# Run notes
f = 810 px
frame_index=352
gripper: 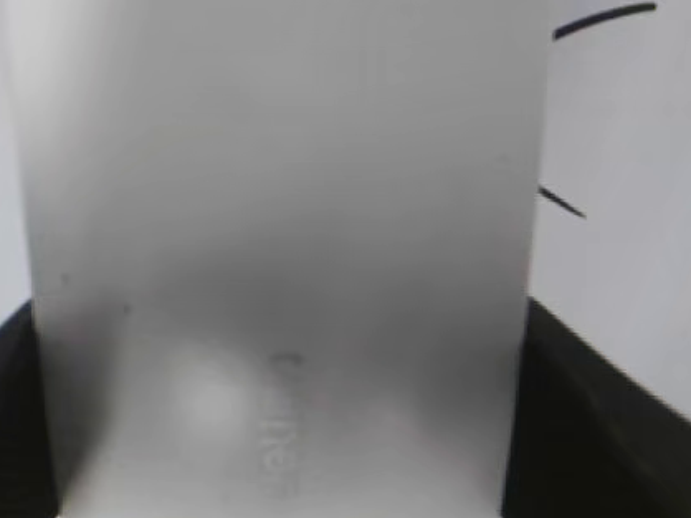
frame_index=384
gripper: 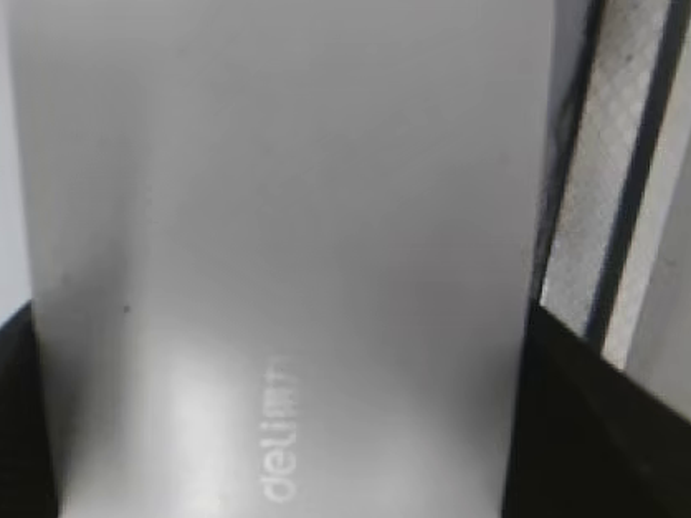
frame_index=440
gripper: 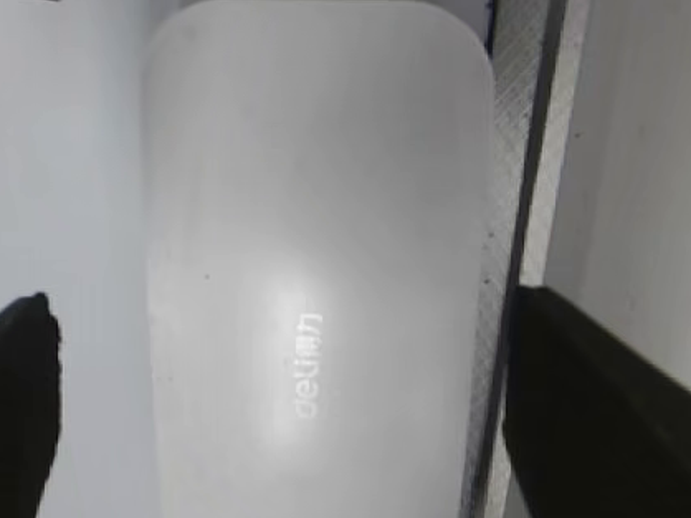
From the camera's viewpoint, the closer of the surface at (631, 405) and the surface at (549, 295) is the surface at (631, 405).
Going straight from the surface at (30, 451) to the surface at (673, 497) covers 77 mm.
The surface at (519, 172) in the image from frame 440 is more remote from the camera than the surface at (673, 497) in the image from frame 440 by 107 mm.
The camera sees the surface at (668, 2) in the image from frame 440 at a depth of 168 mm.
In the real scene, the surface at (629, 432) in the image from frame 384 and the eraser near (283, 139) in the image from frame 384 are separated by 47 mm, point to point.
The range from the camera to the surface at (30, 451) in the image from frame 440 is 109 mm.
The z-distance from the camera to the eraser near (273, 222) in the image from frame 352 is 99 mm.
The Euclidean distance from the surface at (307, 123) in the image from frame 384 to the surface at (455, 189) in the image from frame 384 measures 19 mm.
